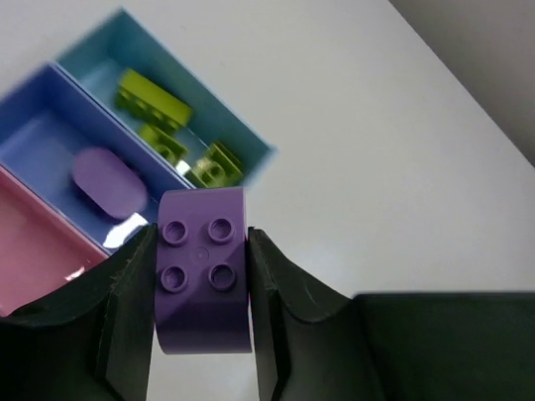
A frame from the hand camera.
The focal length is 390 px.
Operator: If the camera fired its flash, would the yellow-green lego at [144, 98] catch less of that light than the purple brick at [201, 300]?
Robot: yes
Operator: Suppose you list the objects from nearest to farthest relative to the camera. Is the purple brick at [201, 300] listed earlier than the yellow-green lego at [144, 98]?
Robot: yes
